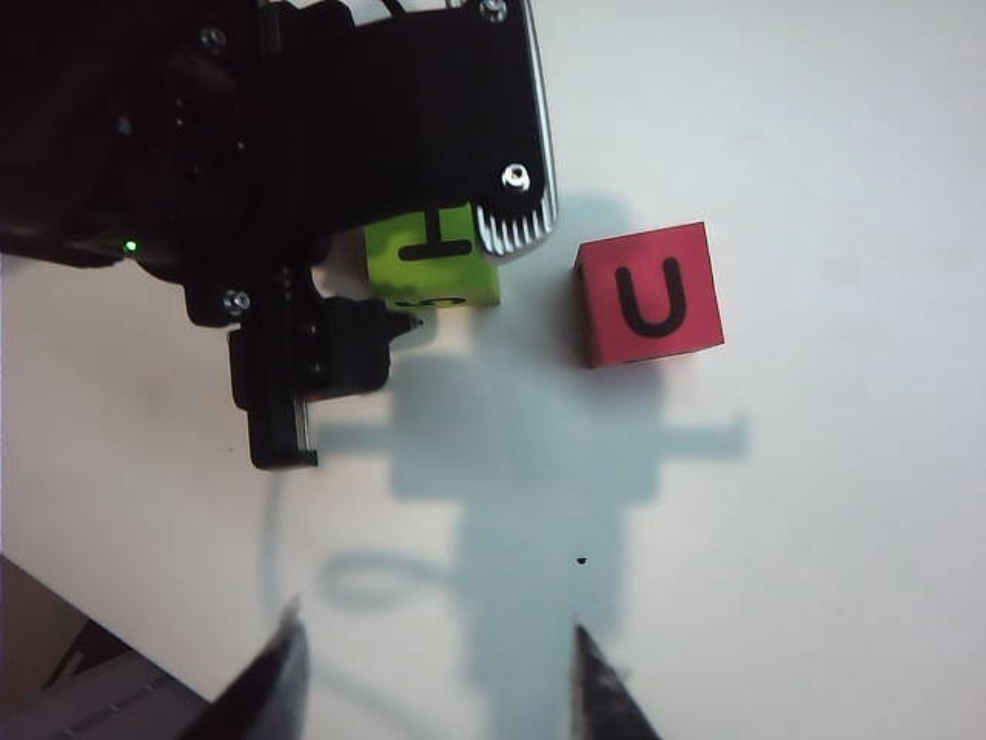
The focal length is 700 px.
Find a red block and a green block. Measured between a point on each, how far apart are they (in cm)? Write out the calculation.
Red block: pixel (649, 289), depth ≈ 28.3 cm
Green block: pixel (425, 262), depth ≈ 29.1 cm
Difference across the image ≈ 9.2 cm
Depth difference = 29.1 - 28.3 = 0.8 cm
Total distance = √(difference across the image² + depth difference²) = √(9.2² + 0.8²) = 9.2 cm
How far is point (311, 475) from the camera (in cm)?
33.9
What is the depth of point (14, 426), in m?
0.347
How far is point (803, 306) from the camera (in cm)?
33.1
